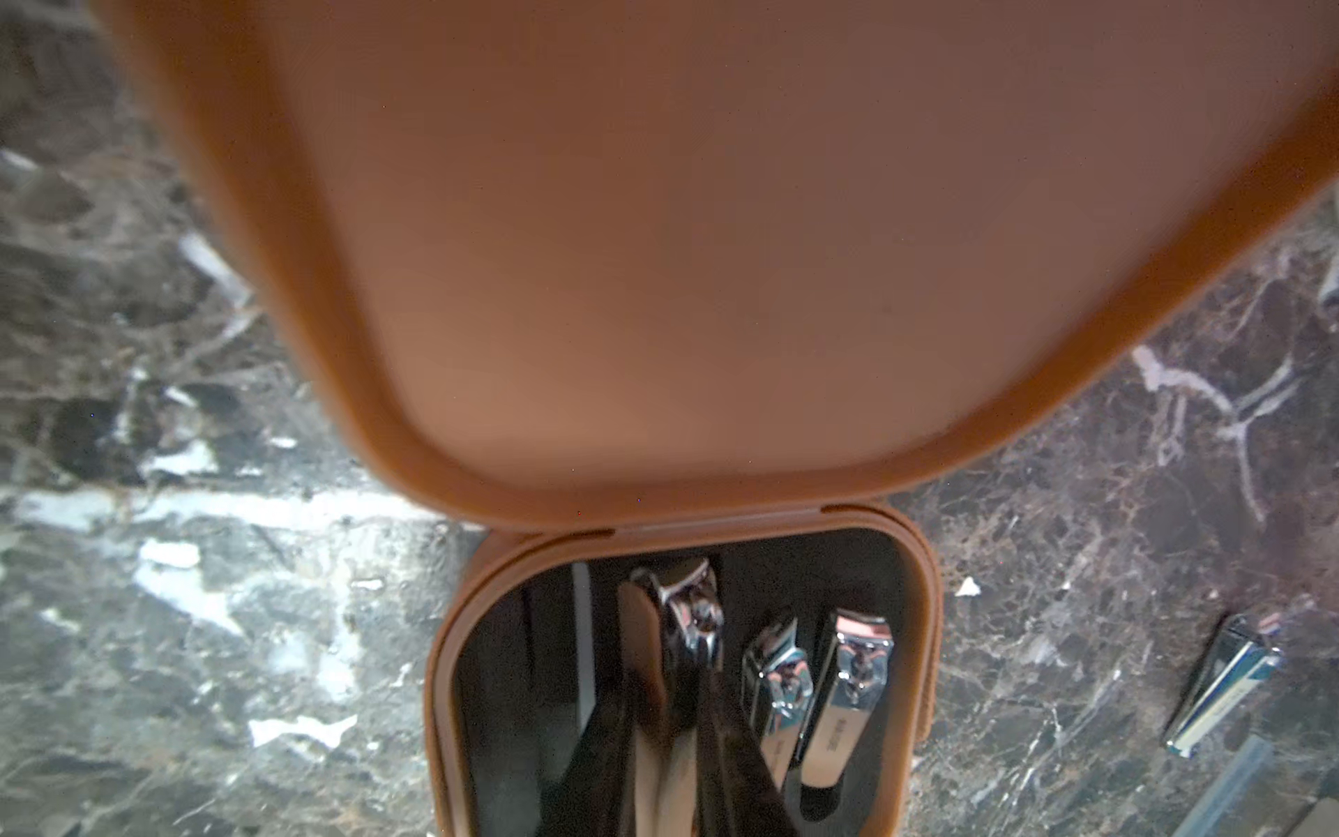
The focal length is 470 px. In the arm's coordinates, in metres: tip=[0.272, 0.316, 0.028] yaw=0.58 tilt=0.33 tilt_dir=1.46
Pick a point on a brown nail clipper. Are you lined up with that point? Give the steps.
Brown nail clipper: at (690, 610)
Spot straight below the gripper: (666, 697)
Error right in the image ~ 0.004 m
Error up in the image ~ 0.019 m
Image right, in the arm's axes = (cos(yaw), sin(yaw)) = (cos(0.58), sin(0.58)) = (0.836, 0.548)
Image up, in the arm's axes = (-sin(yaw), cos(yaw)) = (-0.548, 0.836)
Move = error right * image right + error up * image up = 0.004 * (0.836, 0.548) + 0.019 * (-0.548, 0.836) = (-0.007, 0.018) m
New position = tip + move = (0.272, 0.316) + (-0.007, 0.018) = (0.265, 0.334) m
Distance to move = sqrt((-0.007)**2 + 0.018**2) = 0.019 m
Lined up (within 0.02 m)? 0.019 < 0.02, so yes
